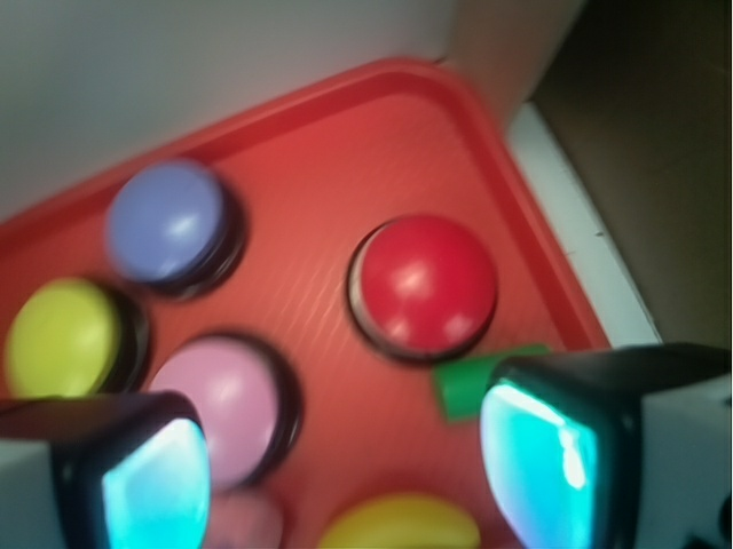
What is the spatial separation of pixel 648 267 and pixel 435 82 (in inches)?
7.03

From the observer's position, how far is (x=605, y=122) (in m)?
0.212

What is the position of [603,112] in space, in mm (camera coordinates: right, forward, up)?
(150, 211, 99)

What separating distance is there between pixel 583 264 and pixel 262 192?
0.212 m

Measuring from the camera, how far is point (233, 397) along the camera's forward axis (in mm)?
200

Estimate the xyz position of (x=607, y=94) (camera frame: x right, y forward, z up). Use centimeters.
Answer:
(14.9, 20.3, 10.7)

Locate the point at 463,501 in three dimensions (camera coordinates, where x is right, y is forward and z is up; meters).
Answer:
(0.064, 0.204, -0.123)

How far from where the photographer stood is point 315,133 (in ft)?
0.847

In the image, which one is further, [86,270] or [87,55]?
[86,270]

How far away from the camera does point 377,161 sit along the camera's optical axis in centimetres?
25.1

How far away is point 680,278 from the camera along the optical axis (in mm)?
196

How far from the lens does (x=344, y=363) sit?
224 millimetres

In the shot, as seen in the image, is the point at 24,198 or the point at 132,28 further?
the point at 24,198

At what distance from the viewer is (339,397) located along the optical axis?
0.722 feet

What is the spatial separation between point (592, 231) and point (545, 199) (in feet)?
0.119

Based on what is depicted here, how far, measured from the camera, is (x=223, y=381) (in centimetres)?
20.2

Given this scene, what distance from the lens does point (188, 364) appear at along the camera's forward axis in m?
0.204

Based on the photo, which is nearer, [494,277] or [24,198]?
[494,277]

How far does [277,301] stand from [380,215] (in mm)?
85

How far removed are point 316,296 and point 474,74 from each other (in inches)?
7.39
